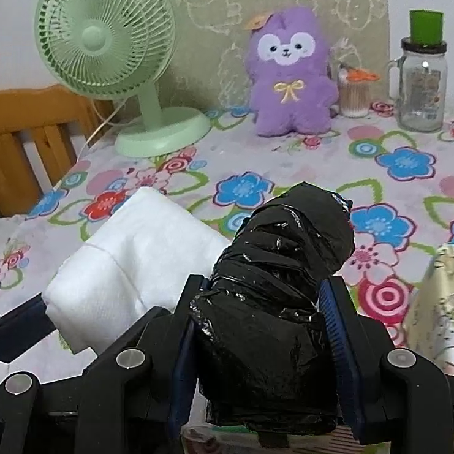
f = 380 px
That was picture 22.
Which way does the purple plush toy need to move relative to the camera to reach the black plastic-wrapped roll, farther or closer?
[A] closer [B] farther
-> A
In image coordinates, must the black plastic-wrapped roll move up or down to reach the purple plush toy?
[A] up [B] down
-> A
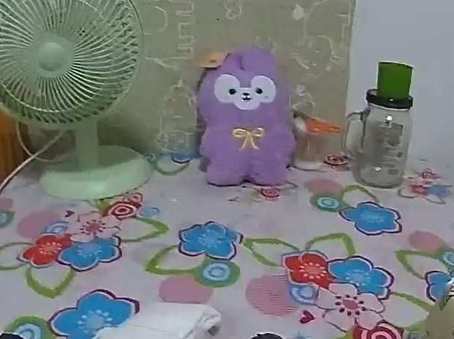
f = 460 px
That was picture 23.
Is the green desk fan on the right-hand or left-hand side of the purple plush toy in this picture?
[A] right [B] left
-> B
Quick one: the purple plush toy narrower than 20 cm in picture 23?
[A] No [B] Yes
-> B
